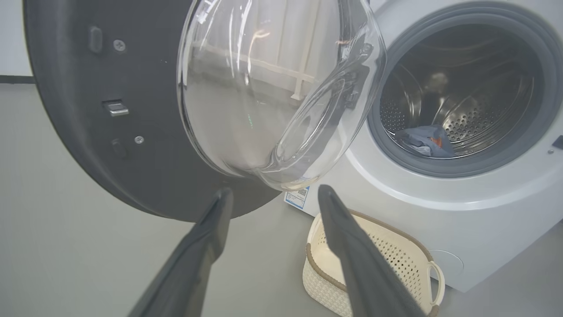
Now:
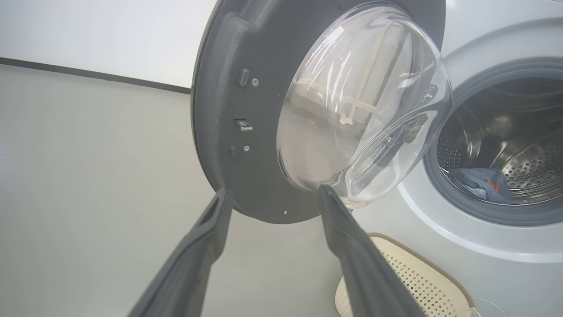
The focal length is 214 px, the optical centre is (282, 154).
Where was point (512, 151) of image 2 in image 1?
[450, 105]
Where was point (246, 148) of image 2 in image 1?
[138, 139]
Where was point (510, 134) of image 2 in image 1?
[446, 89]
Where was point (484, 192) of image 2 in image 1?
[428, 149]
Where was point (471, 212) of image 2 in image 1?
[418, 170]
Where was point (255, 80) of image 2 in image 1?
[118, 42]
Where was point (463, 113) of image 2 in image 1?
[403, 75]
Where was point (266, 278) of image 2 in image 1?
[229, 277]
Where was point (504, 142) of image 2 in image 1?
[442, 98]
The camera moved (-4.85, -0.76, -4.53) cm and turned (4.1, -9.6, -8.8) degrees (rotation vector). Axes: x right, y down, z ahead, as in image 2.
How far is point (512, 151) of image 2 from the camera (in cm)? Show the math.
Match in image 1: (450, 105)
Lens distortion: too large to triangulate
Estimated depth ≈ 62.2 cm
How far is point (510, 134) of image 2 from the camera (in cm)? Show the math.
Match in image 1: (446, 89)
Lens distortion: too large to triangulate
Estimated depth ≈ 61.9 cm
